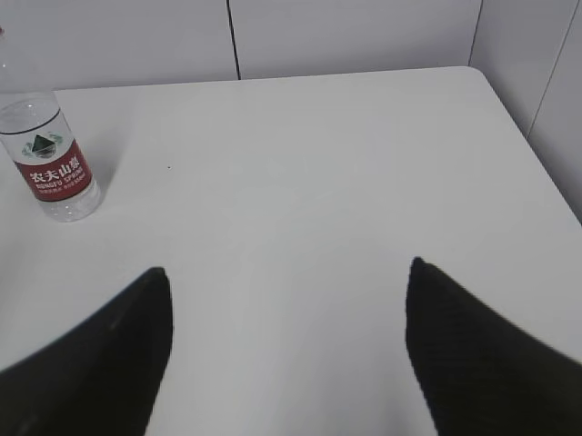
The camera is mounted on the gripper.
i need the depth for the bottle at (54, 163)
A: 68.8 centimetres
B: 43.5 centimetres
B

Is the spot at pixel (179, 47) nearer than 37 centimetres to the camera or not?
A: Yes
B: No
B

Is the spot at pixel (254, 409) set back farther from the camera than the spot at pixel (384, 109)?
A: Yes
B: No
B

How far from the bottle at (54, 163) is the spot at pixel (384, 109)?
A: 181.4 centimetres
B: 19.3 centimetres
C: 86.0 centimetres
D: 40.8 centimetres
D

Tell me the distance from the viewpoint to the spot at pixel (356, 70).
A: 72.2 centimetres
B: 136.8 centimetres
C: 259.5 centimetres
A

Can you measure the spot at pixel (254, 409) to the spot at pixel (161, 132)?
A: 80.7 centimetres
B: 39.1 centimetres
C: 19.0 centimetres
D: 166.6 centimetres
B

